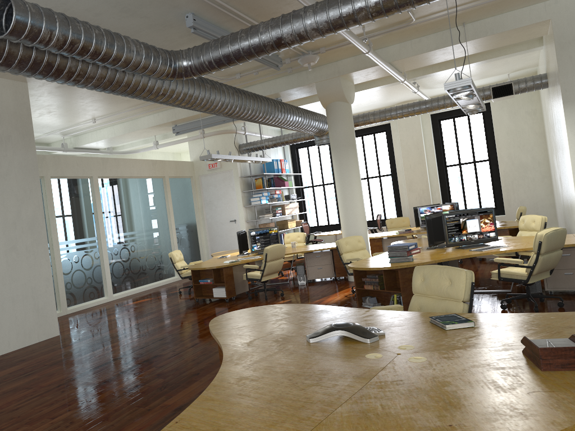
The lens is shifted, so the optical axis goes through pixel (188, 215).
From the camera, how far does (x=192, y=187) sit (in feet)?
51.2

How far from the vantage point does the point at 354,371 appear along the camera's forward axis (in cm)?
279

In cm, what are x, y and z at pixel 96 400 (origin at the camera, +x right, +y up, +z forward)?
(-93, -188, 507)

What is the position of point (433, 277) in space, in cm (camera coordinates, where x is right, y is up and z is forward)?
(215, -54, 436)

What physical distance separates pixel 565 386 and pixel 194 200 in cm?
1351

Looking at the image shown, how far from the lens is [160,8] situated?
21.0 ft

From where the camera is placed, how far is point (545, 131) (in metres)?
13.2

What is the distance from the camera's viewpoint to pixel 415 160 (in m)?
15.3

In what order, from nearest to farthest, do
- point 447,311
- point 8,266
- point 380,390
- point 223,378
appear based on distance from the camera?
1. point 380,390
2. point 223,378
3. point 447,311
4. point 8,266

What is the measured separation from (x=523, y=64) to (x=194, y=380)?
1214cm

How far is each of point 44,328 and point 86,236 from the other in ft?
11.6

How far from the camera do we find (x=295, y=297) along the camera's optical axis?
9.35m

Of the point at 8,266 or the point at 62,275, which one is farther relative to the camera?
the point at 62,275

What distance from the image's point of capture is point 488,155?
579 inches

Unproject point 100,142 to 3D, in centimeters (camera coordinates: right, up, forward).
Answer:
(-243, 202, 1385)

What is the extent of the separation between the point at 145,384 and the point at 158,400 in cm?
59

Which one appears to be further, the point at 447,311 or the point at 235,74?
the point at 235,74

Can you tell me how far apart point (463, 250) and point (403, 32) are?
391cm

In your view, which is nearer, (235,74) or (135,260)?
(235,74)

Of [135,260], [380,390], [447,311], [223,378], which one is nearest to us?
[380,390]

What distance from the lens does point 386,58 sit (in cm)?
935

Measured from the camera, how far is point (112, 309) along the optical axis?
10697 millimetres

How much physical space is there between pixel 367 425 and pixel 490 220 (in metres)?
6.62
